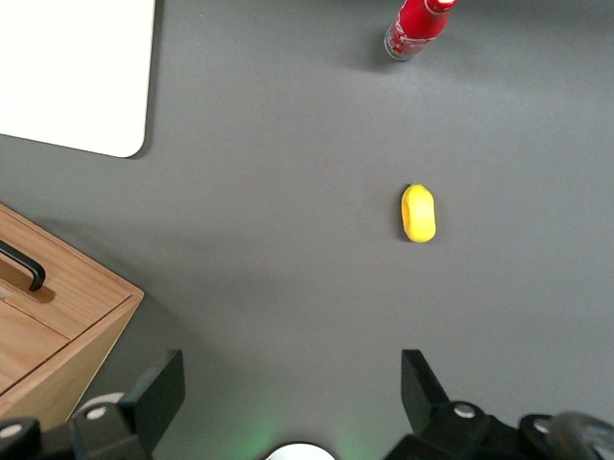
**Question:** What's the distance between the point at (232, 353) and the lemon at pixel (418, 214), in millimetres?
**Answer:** Close to 383 mm.

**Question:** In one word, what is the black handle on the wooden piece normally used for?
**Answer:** Pulling

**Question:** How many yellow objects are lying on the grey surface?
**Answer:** Just one.

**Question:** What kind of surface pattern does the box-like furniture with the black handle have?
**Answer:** It has a light brown wood grain pattern.

